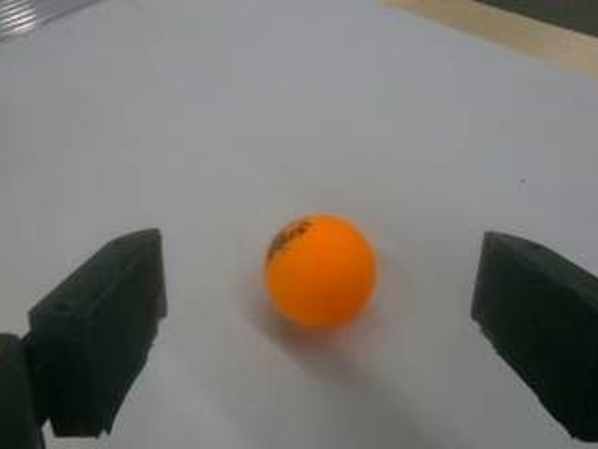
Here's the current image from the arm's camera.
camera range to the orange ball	13.4 cm
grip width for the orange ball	4.0 cm
